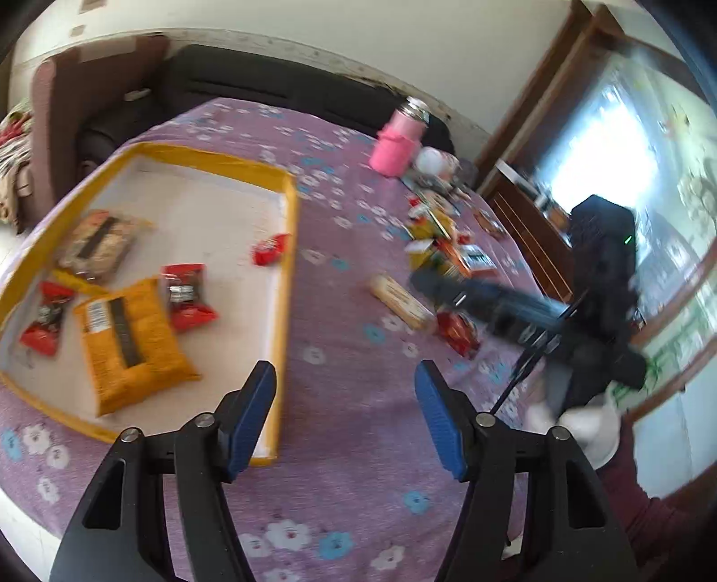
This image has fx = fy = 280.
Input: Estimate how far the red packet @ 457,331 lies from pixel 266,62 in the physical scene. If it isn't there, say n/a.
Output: approx. 1612 millimeters
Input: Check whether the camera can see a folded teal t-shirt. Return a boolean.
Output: false
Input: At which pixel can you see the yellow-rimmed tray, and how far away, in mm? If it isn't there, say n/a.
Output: 294,215, 264 millimeters
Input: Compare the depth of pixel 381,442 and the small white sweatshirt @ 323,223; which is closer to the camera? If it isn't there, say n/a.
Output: n/a
